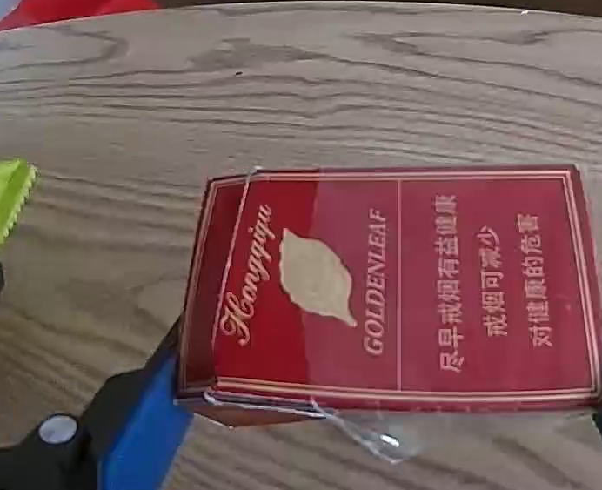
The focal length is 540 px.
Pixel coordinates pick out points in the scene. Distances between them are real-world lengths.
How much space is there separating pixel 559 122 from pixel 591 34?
7.1 cm

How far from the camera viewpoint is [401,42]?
0.252 metres

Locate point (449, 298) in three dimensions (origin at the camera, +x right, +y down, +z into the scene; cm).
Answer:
(2.8, 1.1, 9.9)

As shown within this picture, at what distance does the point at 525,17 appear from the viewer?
0.242 meters

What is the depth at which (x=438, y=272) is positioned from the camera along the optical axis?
4.01 inches

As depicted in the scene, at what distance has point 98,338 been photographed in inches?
7.79

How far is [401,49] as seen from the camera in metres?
0.249

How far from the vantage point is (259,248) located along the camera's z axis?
11.4cm

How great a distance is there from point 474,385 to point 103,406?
0.068 meters

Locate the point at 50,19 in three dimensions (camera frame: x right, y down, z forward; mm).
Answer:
(-469, -383, 828)

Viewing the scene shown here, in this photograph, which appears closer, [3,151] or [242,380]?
[242,380]

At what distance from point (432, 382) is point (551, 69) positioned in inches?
7.31

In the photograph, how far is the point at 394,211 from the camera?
0.110 m

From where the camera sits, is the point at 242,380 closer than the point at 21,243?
Yes

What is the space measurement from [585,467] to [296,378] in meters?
0.094

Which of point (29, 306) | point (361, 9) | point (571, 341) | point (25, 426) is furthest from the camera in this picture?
point (361, 9)

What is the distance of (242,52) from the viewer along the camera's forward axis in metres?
0.282

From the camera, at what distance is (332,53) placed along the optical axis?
0.855 ft

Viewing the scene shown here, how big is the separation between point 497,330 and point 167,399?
2.56 inches

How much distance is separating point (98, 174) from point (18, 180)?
3.64 inches

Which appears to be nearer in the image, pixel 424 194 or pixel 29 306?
pixel 424 194

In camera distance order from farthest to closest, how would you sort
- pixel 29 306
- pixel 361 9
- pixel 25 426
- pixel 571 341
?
pixel 361 9
pixel 29 306
pixel 25 426
pixel 571 341

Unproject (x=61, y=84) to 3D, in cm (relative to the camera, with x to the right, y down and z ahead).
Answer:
(-16.4, -10.0, 32.2)
